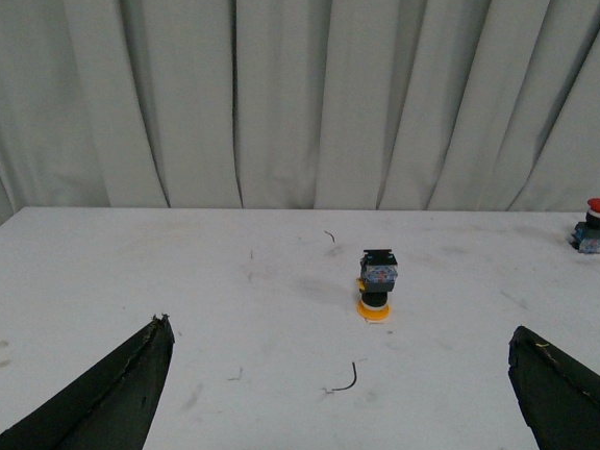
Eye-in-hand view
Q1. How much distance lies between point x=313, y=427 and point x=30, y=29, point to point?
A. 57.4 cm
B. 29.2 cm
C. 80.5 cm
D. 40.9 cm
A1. A

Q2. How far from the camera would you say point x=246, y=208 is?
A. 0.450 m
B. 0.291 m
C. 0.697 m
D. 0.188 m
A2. C

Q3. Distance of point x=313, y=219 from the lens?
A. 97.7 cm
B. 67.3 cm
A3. B

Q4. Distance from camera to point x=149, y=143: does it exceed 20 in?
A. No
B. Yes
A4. B

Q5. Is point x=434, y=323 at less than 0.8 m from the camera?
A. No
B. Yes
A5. B

